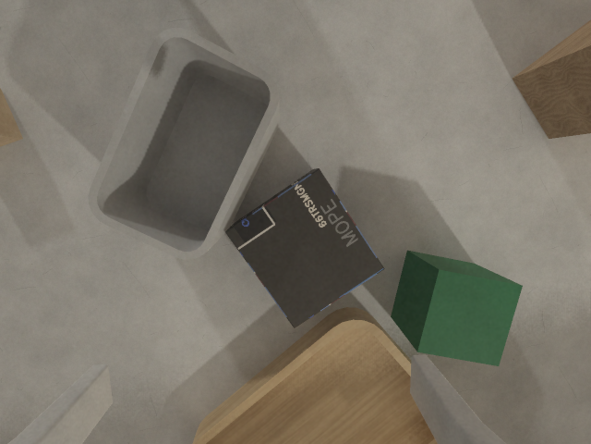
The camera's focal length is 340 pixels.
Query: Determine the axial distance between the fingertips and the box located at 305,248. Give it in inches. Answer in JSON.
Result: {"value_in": 4.2}
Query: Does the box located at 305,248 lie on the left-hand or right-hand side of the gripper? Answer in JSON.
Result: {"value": "right"}
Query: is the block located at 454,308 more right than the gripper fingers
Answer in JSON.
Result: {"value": true}
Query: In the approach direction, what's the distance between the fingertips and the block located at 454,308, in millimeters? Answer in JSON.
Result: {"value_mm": 97}
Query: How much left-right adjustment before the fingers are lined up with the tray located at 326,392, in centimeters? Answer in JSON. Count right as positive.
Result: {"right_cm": 3.8}
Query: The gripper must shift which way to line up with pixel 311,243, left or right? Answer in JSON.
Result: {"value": "right"}
